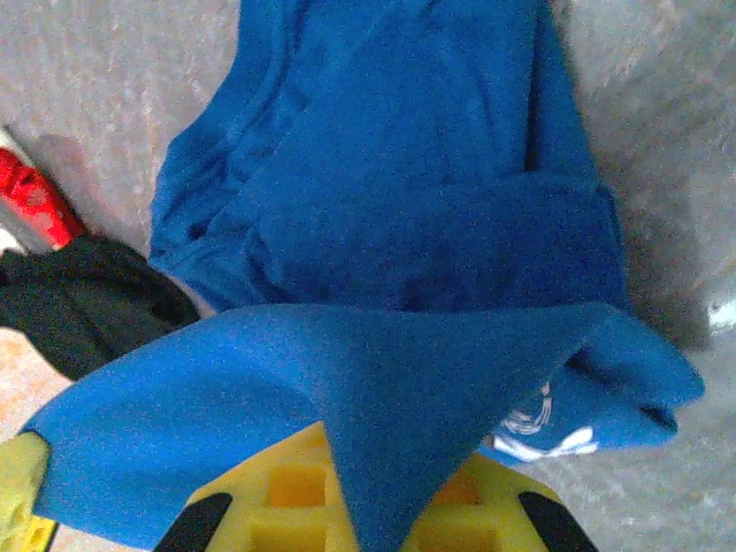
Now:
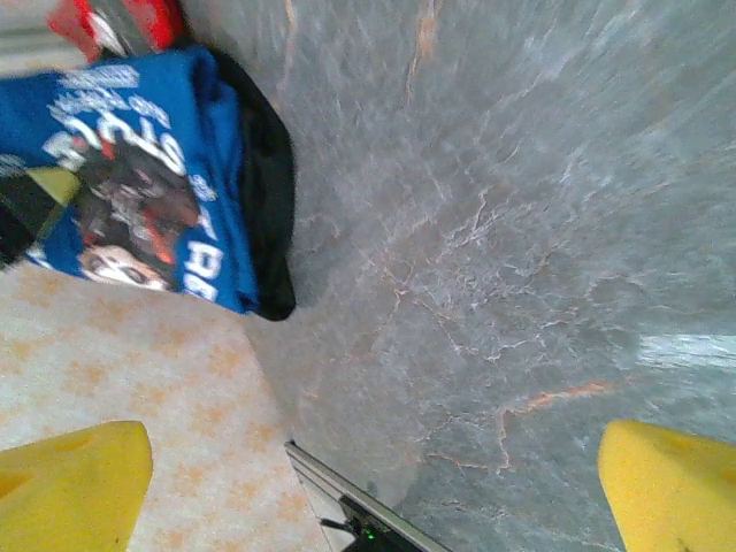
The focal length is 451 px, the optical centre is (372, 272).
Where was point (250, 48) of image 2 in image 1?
[138, 235]
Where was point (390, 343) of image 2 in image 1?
hidden
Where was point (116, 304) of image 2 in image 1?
hidden
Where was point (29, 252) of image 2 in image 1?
out of view
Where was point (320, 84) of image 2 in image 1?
hidden
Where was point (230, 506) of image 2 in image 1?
out of view
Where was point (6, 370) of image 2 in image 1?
out of view
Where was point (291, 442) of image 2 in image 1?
out of view
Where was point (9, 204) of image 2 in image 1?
out of view
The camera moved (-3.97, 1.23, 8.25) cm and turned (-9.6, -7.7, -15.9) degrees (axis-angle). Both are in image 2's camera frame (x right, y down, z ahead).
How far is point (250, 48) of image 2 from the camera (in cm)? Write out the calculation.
Match in image 1: (138, 235)
Lens distortion: small
Without the rotation = (138, 235) rotated by (9.6, 7.7, 15.9) degrees = (231, 108)
Disparity in y = 108 - 48 = 60 px
Pixels from centre = 108 - 272 = -164 px
Depth = (focal length * move down - pixels from centre * move ahead) / disparity = (451 * 1.23 - (-164) * 8.25) / 60 = (554.73 - (-1353)) / 60 = 1907.73 / 60 = 31.8 cm
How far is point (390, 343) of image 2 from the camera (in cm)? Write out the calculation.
Match in image 1: hidden, so can't triangulate
Depth ~ 32.3 cm
